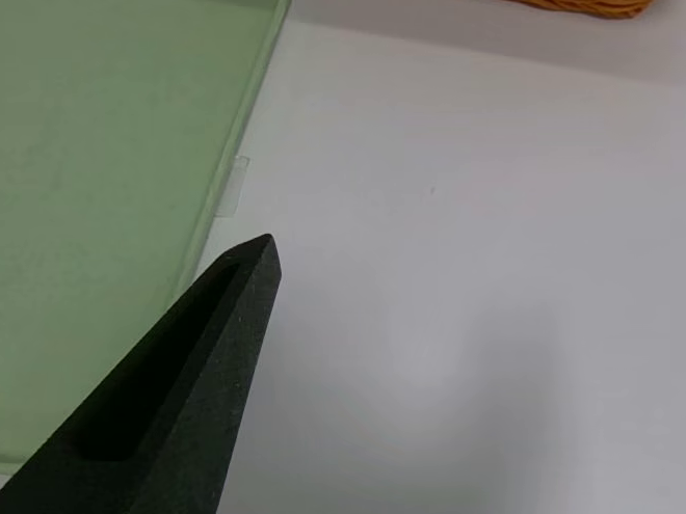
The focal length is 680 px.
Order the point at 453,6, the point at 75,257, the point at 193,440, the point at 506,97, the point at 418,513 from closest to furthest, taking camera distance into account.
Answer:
the point at 193,440 < the point at 418,513 < the point at 75,257 < the point at 506,97 < the point at 453,6

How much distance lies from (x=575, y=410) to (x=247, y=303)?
0.548ft

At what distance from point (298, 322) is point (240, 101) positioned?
0.108 metres

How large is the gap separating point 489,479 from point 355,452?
0.151ft

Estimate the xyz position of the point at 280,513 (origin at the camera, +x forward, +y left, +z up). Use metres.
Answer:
(0.221, 0.020, -0.083)

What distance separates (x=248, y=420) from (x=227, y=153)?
112mm

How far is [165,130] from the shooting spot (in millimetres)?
300

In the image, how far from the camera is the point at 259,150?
297 mm

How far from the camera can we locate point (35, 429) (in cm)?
23.8

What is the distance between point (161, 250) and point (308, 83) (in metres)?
0.102

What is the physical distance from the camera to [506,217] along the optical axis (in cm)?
27.5

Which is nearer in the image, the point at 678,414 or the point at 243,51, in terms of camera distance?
the point at 678,414

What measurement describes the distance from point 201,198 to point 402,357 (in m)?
0.103

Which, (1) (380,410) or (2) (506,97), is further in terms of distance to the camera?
(2) (506,97)

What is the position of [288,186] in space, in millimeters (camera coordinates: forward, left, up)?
(286, 21, 29)

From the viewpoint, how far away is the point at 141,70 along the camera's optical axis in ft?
1.040

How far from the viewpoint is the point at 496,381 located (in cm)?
24.0

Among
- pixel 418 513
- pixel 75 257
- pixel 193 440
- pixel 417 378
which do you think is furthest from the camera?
pixel 75 257

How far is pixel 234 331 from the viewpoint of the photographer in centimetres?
9.9

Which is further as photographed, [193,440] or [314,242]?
[314,242]

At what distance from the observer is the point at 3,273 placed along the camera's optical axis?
0.879 ft

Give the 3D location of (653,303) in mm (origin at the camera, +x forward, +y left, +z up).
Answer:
(252, -124, -18)

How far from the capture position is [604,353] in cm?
24.3
